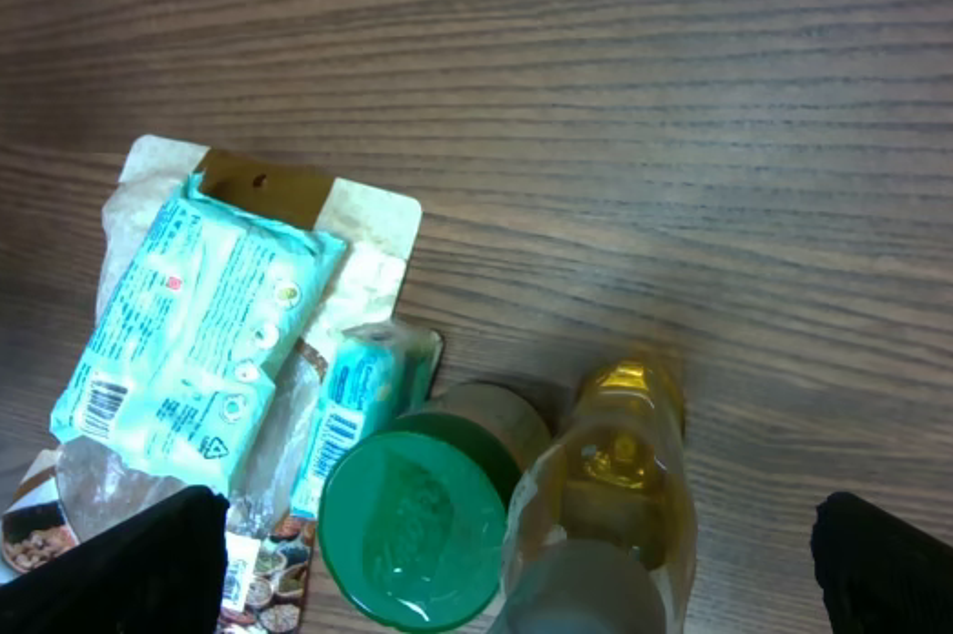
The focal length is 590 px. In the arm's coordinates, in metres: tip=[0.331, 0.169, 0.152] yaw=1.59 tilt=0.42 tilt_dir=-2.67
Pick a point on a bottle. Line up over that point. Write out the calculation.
Bottle: at (600, 534)
Spot straight below the gripper: (603, 368)
Error right in the picture ≈ 0.009 m
Error up in the picture ≈ -0.011 m
Picture right, in the arm's axes = (cos(yaw), sin(yaw)) = (cos(1.59), sin(1.59)) = (-0.019, 1.000)
Picture up, in the arm's axes = (-sin(yaw), cos(yaw)) = (-1.000, -0.019)
Move = error right × picture right + error up × picture up = 0.009 × (-0.019, 1.000) + (-0.011) × (-1.000, -0.019) = (0.011, 0.009) m
Goal = tip + move = (0.331, 0.169) + (0.011, 0.009) = (0.342, 0.178) m
Length of the move = √(0.011² + 0.009²) = 0.014 m
Lined up already (within 0.02 m)? 0.014 < 0.02, so yes
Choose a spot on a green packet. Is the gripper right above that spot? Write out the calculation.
Green packet: at (381, 368)
Spot straight below the gripper: (603, 368)
Error right in the picture ≈ -0.079 m
Error up in the picture ≈ 0.004 m
Picture right, in the arm's axes = (cos(yaw), sin(yaw)) = (cos(1.59), sin(1.59)) = (-0.019, 1.000)
Picture up, in the arm's axes = (-sin(yaw), cos(yaw)) = (-1.000, -0.019)
Move = error right × picture right + error up × picture up = -0.079 × (-0.019, 1.000) + 0.004 × (-1.000, -0.019) = (-0.002, -0.079) m
Goal = tip + move = (0.331, 0.169) + (-0.002, -0.079) = (0.329, 0.090) m
Length of the move = √((-0.002)² + (-0.079)²) = 0.079 m
Lined up (within 0.02 m)? 0.079 ≥ 0.02, so no
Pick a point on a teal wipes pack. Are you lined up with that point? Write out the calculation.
Teal wipes pack: at (166, 398)
Spot straight below the gripper: (603, 368)
Error right in the picture ≈ -0.178 m
Error up in the picture ≈ -0.014 m
Picture right, in the arm's axes = (cos(yaw), sin(yaw)) = (cos(1.59), sin(1.59)) = (-0.019, 1.000)
Picture up, in the arm's axes = (-sin(yaw), cos(yaw)) = (-1.000, -0.019)
Move = error right × picture right + error up × picture up = -0.178 × (-0.019, 1.000) + (-0.014) × (-1.000, -0.019) = (0.017, -0.178) m
Goal = tip + move = (0.331, 0.169) + (0.017, -0.178) = (0.348, -0.009) m
Length of the move = √(0.017² + (-0.178)²) = 0.179 m
Lined up (within 0.02 m)? 0.179 ≥ 0.02, so no
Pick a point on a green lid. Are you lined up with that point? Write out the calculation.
Green lid: at (410, 507)
Spot straight below the gripper: (603, 368)
Error right in the picture ≈ -0.054 m
Error up in the picture ≈ -0.034 m
Picture right, in the arm's axes = (cos(yaw), sin(yaw)) = (cos(1.59), sin(1.59)) = (-0.019, 1.000)
Picture up, in the arm's axes = (-sin(yaw), cos(yaw)) = (-1.000, -0.019)
Move = error right × picture right + error up × picture up = -0.054 × (-0.019, 1.000) + (-0.034) × (-1.000, -0.019) = (0.035, -0.053) m
Goal = tip + move = (0.331, 0.169) + (0.035, -0.053) = (0.366, 0.116) m
Length of the move = √(0.035² + (-0.053)²) = 0.064 m
Lined up (within 0.02 m)? 0.064 ≥ 0.02, so no
